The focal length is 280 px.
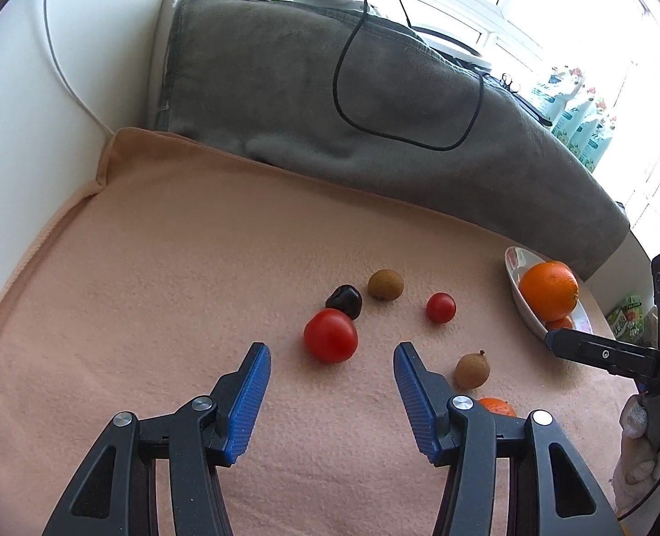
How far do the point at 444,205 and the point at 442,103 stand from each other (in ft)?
0.424

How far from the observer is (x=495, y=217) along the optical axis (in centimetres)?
34.7

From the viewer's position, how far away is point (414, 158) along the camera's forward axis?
0.923ft

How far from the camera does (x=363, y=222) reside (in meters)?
0.290

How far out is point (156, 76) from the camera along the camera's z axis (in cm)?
21.6

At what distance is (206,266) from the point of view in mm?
190

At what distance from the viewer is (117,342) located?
127 mm

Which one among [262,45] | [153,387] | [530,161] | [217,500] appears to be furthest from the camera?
[530,161]

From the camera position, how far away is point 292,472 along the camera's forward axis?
0.113 metres

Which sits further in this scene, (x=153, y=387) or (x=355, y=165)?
(x=355, y=165)

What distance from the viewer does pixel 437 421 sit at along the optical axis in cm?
6.9

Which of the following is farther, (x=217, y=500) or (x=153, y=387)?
(x=153, y=387)

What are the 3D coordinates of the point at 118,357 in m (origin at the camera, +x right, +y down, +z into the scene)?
(-0.120, 0.050, 0.121)

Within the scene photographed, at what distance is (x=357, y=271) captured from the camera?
0.237m

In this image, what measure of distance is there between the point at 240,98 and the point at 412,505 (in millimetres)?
371

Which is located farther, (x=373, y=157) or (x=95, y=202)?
(x=373, y=157)

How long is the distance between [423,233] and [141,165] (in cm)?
32.1

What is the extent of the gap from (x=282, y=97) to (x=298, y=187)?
10.1cm

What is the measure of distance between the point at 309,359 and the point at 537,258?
1.215ft

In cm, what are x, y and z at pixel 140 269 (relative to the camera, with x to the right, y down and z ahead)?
(-13.4, 0.0, 16.7)

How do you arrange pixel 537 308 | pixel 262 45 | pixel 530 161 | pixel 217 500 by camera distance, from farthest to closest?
pixel 530 161 → pixel 537 308 → pixel 262 45 → pixel 217 500

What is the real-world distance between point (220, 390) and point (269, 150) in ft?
0.876

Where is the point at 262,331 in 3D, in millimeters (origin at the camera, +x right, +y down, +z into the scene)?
(-42, 39, 170)
